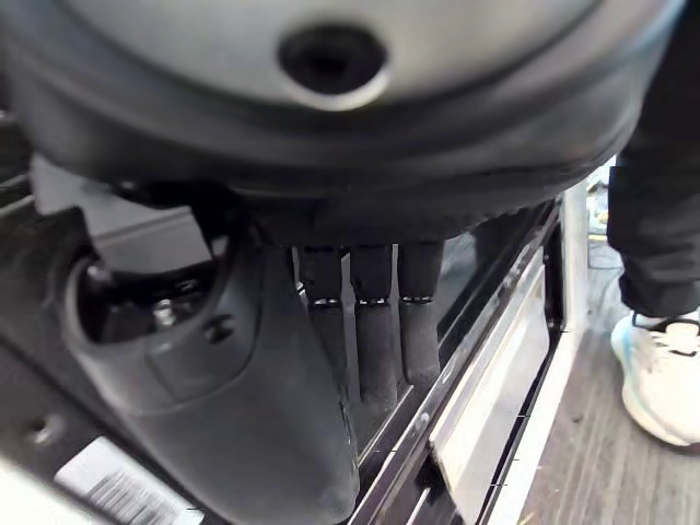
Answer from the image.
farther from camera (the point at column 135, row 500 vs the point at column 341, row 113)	point at column 135, row 500
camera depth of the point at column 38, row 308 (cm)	11.9
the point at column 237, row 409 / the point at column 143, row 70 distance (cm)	5.4
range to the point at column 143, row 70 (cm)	4.1
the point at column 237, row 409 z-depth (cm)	6.0
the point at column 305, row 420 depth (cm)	7.3
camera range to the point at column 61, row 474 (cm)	11.5
